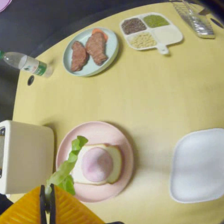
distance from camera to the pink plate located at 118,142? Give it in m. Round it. 0.32m
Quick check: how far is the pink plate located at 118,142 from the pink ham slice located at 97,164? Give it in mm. 76mm
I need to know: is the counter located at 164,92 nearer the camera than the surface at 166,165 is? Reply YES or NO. NO
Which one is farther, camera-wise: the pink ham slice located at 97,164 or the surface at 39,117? the surface at 39,117
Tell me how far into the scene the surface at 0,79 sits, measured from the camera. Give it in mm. 759mm
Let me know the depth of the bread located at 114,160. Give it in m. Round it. 0.31m
